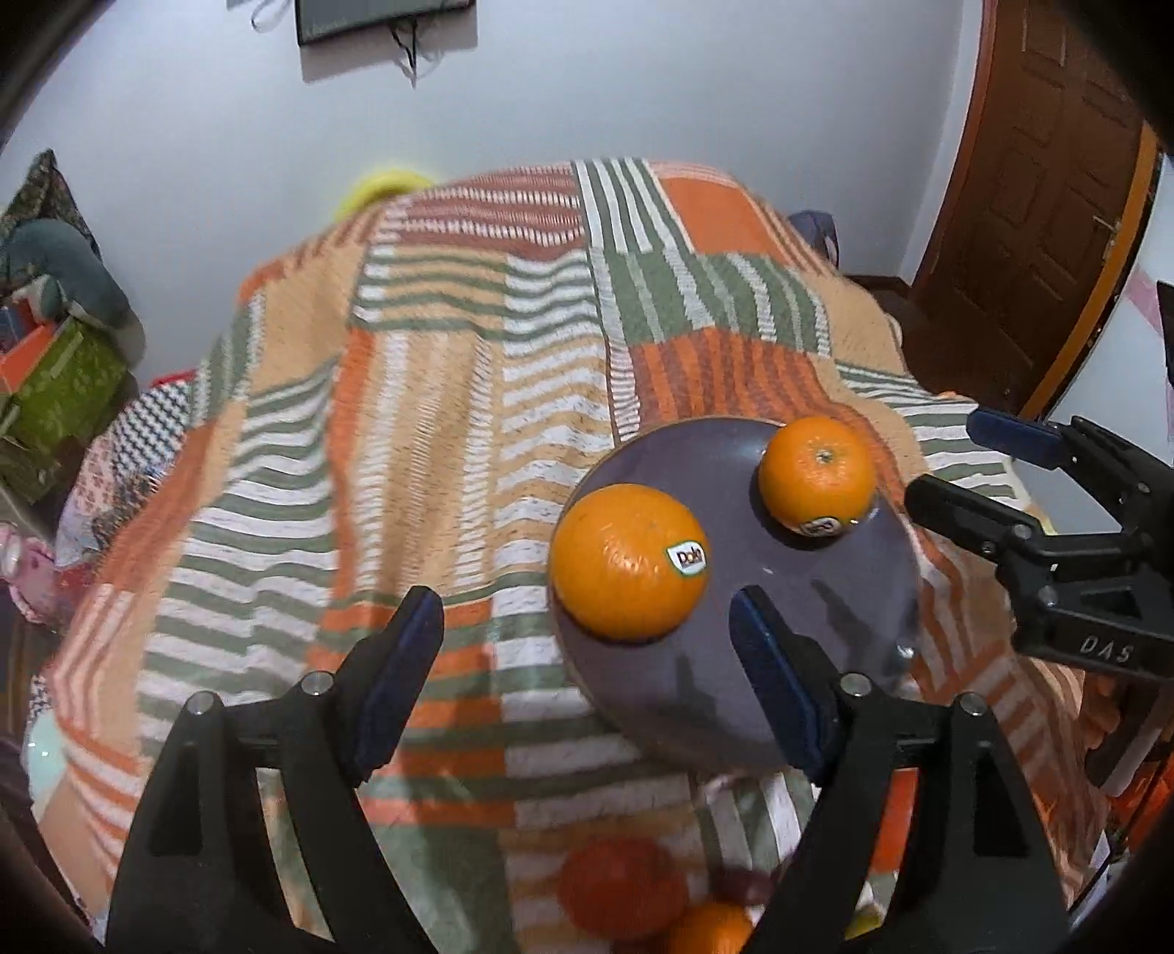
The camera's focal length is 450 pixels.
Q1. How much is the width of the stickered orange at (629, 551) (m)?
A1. approx. 0.063 metres

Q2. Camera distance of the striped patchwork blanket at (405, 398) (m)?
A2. approx. 0.261 metres

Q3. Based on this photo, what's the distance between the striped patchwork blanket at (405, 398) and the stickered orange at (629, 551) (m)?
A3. approx. 0.176 metres

